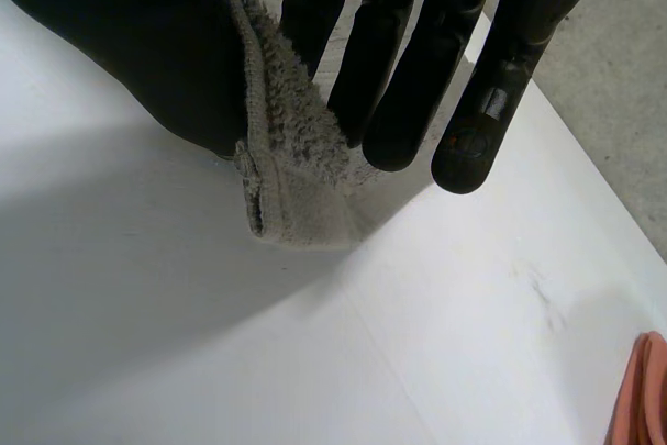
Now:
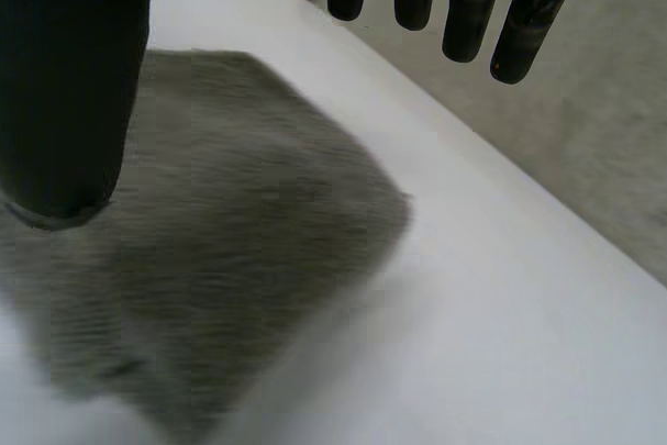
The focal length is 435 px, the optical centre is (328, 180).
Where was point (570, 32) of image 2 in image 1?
out of view
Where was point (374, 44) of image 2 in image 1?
out of view
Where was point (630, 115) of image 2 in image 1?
out of view
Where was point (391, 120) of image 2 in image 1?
out of view
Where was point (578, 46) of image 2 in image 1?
out of view
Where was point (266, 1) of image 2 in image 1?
out of view
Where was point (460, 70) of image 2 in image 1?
out of view
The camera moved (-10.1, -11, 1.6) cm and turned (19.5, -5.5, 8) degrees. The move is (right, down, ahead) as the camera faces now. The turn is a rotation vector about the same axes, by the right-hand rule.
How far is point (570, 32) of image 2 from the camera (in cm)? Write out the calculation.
In image 1: out of view, so can't triangulate
Depth by eye ≈ 63.2 cm
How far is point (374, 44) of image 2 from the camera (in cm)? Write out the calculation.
In image 1: out of view, so can't triangulate
Depth by eye ≈ 85.8 cm
